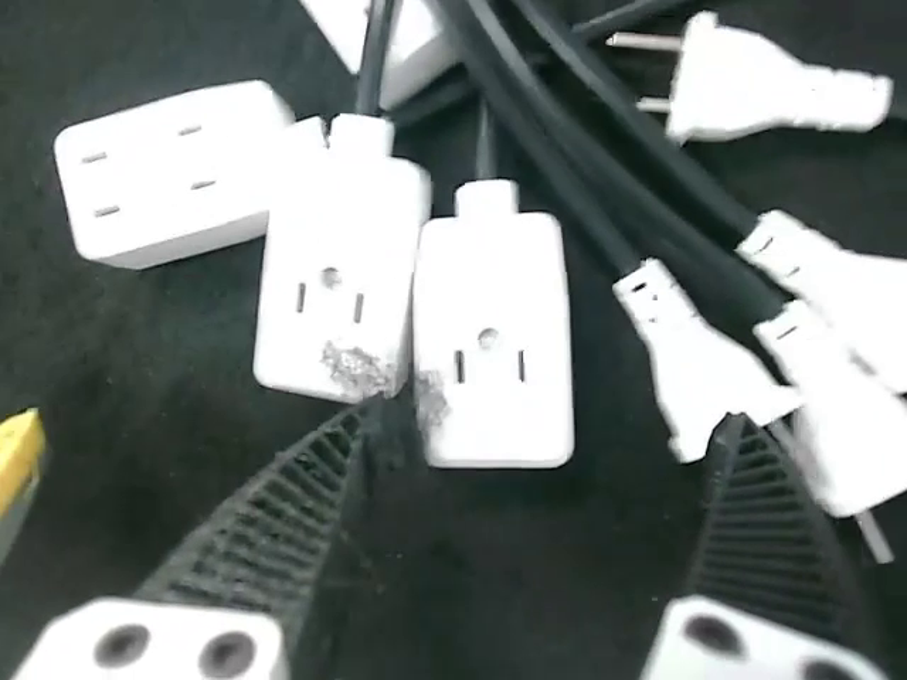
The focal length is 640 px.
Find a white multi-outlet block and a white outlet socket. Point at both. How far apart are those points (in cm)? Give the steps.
White multi-outlet block: pixel (170, 170), depth ≈ 13.2 cm
White outlet socket: pixel (488, 340), depth ≈ 12.3 cm
Difference across the image ≈ 7.3 cm
Depth difference = 13.2 - 12.3 = 0.9 cm
Total distance = sqrt(difference across the image^2 + depth difference^2) = sqrt(7.3^2 + 0.9^2) = 7.4 cm
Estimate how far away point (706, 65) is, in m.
0.123
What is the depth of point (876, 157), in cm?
12.8
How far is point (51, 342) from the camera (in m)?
0.160
